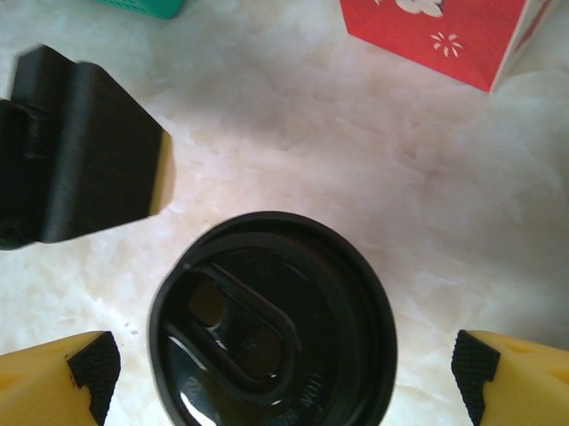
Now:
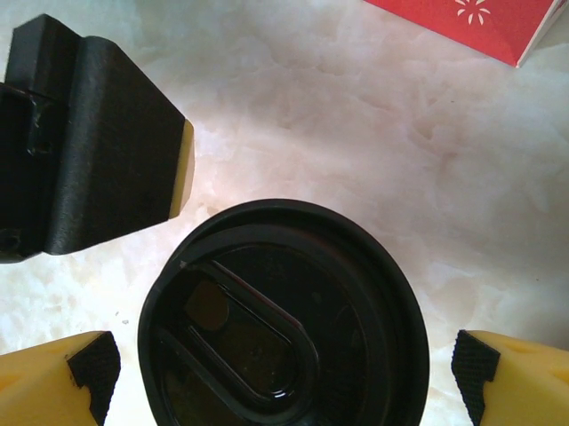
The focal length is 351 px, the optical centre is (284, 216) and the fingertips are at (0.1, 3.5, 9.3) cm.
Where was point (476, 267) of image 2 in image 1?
[459, 276]
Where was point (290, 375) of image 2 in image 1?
[276, 361]
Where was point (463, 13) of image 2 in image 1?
[440, 47]
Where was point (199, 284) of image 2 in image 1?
[201, 284]
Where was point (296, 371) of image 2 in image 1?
[282, 357]
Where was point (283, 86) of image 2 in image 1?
[280, 113]
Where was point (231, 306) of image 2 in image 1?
[228, 303]
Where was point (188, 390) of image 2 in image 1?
[191, 375]
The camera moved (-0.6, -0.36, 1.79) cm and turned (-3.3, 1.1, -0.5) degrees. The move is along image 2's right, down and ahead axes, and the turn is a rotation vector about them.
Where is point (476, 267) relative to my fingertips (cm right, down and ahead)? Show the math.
Match in image 1: (459, 276)
Lens distortion: small
Corrected for the turn = (459, 276) rotated by (3.3, -1.1, 0.5) degrees = (449, 256)
Shift in x = 449 - 476 = -27 px
Pixels from centre = 449 - 284 = 165 px
Depth = (focal length * move right - pixels from centre * move ahead) / shift = (351 * (-0.6) - 165 * 1.79) / (-27) = (-210.6 - 295.35) / (-27) = -505.95 / (-27) = 18.7 cm
Right of the camera = (x - centre x) * depth / focal length = (476 - 284) * 18.7 / 351 = 10.2 cm
Down from the camera = (y - centre y) * depth / focal length = (267 - 216) * 18.7 / 351 = 2.7 cm
Offset = (right, down, depth) - fingertips = (10.2, 2.7, 18.7) - (0.1, 3.5, 9.3) = (10.1, -0.8, 9.4) cm
Between the fingers? no
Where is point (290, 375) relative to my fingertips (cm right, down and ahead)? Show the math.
Match in image 1: (276, 361)
Lens distortion: small
Corrected for the turn = (276, 361) rotated by (3.3, -1.1, 0.5) degrees = (268, 338)
Shift in y = 338 - 375 = -37 px
Pixels from centre = 338 - 216 = 122 px
Depth = (focal length * move down - pixels from centre * move ahead) / shift = (351 * (-0.36) - 122 * 1.79) / (-37) = (-126.36 - 218.38) / (-37) = -344.74 / (-37) = 9.3 cm
Right of the camera = (x - centre x) * depth / focal length = (290 - 284) * 9.3 / 351 = 0.2 cm
Down from the camera = (y - centre y) * depth / focal length = (375 - 216) * 9.3 / 351 = 4.2 cm
Offset = (right, down, depth) - fingertips = (0.2, 4.2, 9.3) - (0.1, 3.5, 9.3) = (0.1, 0.7, 0.0) cm
Between the fingers? yes
